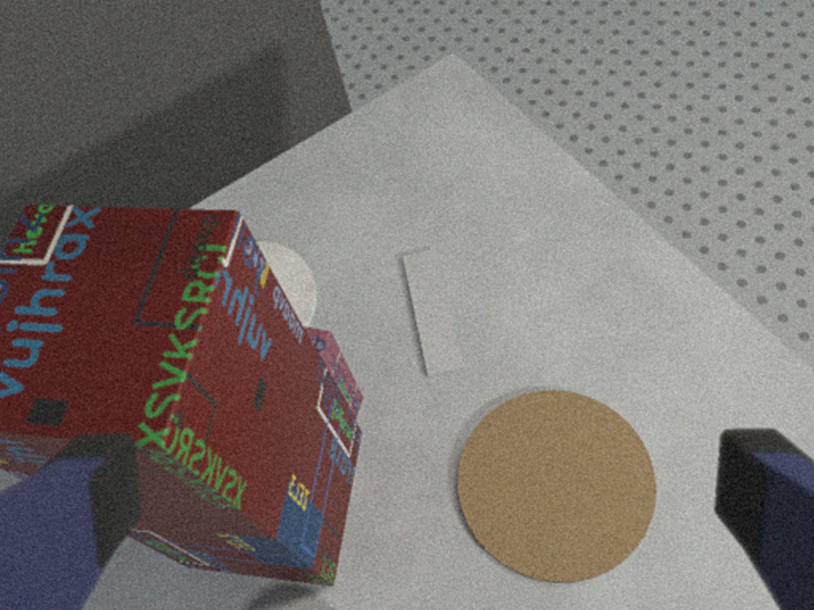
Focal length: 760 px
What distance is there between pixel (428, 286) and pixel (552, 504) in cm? About 15.1cm
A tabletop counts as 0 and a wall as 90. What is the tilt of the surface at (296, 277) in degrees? About 0 deg
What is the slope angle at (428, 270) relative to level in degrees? About 0 deg
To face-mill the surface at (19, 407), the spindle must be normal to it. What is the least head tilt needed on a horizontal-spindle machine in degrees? About 90 deg
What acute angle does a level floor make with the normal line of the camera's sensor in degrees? About 58 deg
